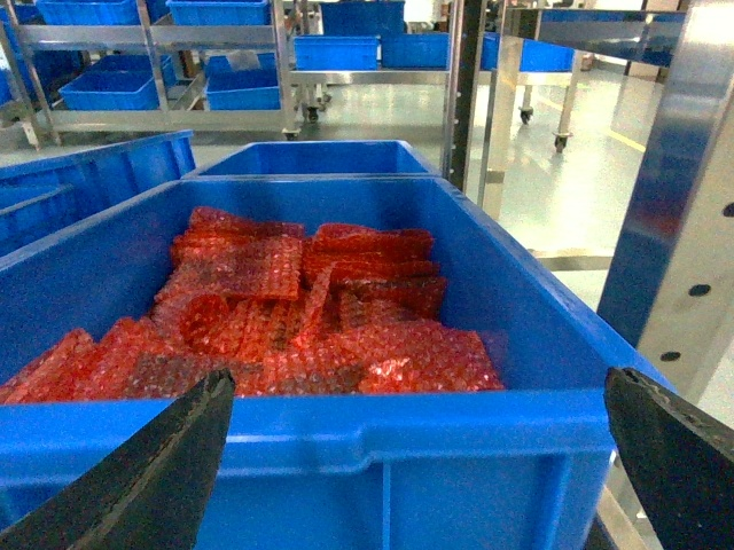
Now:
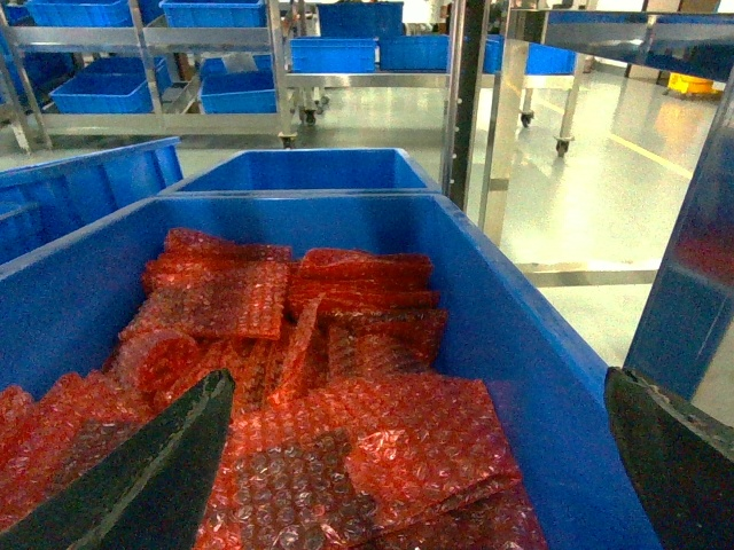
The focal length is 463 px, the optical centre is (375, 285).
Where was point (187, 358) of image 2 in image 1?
[218, 313]
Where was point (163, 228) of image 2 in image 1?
[187, 207]
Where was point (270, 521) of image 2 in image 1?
hidden
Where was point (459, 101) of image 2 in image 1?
[458, 94]
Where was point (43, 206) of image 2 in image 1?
[76, 189]
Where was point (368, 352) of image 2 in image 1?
[376, 312]
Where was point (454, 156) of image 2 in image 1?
[454, 147]
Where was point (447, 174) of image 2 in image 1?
[447, 164]
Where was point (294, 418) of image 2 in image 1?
[315, 354]
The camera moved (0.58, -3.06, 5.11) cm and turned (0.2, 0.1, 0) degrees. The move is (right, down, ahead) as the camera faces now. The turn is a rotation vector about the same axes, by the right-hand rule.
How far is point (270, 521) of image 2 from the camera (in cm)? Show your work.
In image 1: hidden, so can't triangulate
Depth by eye ≈ 21.6 cm
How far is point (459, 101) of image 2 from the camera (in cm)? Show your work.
In image 1: (458, 94)
Lens distortion: small
With the camera's turn undone = (458, 94) rotated by (-0.2, -0.1, 0) degrees = (457, 96)
Parallax in y = 96 - 101 = -5 px, too small to triangulate
Depth by eye ≈ 77.2 cm
